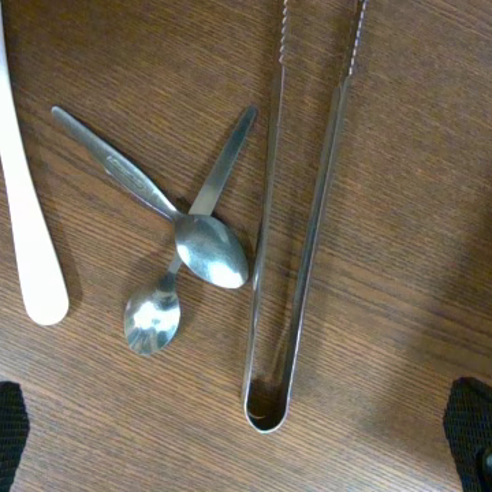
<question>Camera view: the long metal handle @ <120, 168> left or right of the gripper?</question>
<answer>left</answer>
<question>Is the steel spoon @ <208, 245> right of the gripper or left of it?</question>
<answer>left</answer>
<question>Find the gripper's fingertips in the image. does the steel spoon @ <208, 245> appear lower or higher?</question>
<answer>Higher</answer>
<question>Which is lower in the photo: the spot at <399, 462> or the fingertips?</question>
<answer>The spot at <399, 462></answer>
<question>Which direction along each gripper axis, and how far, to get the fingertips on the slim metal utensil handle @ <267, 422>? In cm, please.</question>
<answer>1.5 right, 11.0 down, 9.5 forward</answer>
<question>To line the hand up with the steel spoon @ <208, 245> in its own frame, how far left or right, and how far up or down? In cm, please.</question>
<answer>1.4 left, 2.4 down</answer>
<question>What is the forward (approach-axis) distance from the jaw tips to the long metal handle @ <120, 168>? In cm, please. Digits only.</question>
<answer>15.3</answer>
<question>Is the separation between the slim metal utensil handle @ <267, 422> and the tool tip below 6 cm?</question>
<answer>No</answer>
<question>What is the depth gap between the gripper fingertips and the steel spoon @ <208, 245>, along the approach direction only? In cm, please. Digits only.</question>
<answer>12.7</answer>
